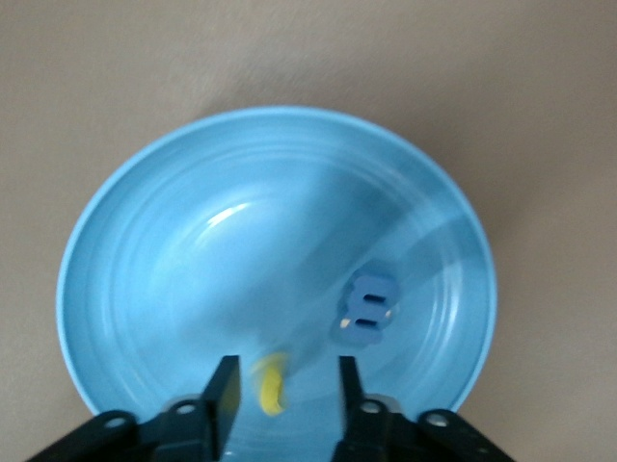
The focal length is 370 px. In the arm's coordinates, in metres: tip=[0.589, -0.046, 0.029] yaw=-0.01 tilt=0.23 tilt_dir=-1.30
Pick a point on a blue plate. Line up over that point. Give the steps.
Blue plate: at (226, 243)
Spot straight below the gripper: (287, 336)
Error right in the image ≈ -0.027 m
Error up in the image ≈ 0.052 m
Image right, in the arm's axes = (cos(yaw), sin(yaw)) = (cos(-0.01), sin(-0.01)) = (1.000, -0.010)
Image up, in the arm's axes = (-sin(yaw), cos(yaw)) = (0.010, 1.000)
Move = error right · image right + error up · image up = -0.027 · (1.000, -0.010) + 0.052 · (0.010, 1.000) = (-0.026, 0.052) m
Target = tip + move = (0.589, -0.046) + (-0.026, 0.052) = (0.563, 0.006) m
Distance to move = √((-0.026)² + 0.052²) = 0.058 m
Lined up before moving (within 0.02 m)? 0.058 ≥ 0.02, so no
